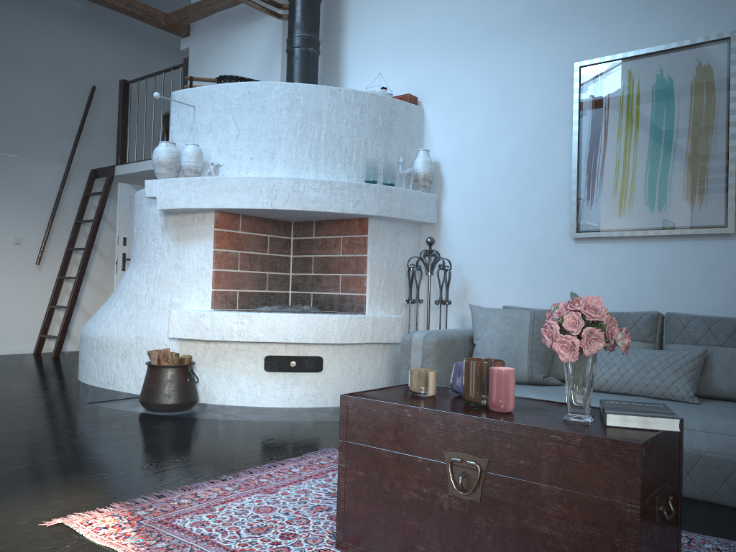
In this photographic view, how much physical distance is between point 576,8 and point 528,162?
1.07 m

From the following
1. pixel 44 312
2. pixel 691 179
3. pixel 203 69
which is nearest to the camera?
pixel 691 179

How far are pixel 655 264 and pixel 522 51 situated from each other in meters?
1.80

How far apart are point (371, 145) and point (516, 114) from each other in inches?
42.3

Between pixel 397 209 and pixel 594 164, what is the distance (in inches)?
54.2

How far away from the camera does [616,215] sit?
13.4 ft

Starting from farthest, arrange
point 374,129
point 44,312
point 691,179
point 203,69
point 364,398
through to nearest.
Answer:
point 44,312, point 203,69, point 374,129, point 691,179, point 364,398

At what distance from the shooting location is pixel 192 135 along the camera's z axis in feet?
15.5

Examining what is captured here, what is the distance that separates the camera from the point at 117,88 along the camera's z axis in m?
8.16

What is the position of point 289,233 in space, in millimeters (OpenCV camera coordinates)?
(-632, -338, 5118)

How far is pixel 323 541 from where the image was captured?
2.08 m

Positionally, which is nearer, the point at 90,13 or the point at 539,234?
the point at 539,234

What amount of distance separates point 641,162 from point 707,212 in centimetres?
51

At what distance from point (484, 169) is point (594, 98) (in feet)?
2.98

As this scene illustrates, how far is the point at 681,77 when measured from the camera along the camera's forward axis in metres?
3.89

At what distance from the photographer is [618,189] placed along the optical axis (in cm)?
410

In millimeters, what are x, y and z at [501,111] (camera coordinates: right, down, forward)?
(976, -1203, 4668)

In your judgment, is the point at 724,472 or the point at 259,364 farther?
the point at 259,364

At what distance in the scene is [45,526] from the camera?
2141 mm

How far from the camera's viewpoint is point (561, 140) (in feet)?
14.4

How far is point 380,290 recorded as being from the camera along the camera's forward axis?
187 inches

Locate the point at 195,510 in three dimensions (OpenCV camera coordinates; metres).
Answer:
(-0.63, 0.86, 2.33)
